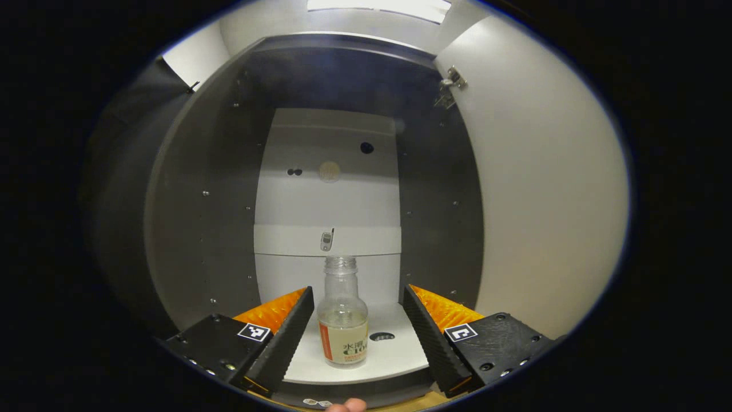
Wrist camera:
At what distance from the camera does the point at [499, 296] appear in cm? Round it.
Approximately 14cm.
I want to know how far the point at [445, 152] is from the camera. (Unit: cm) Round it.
Approximately 26cm.
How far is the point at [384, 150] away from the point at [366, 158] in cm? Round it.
Approximately 6cm.
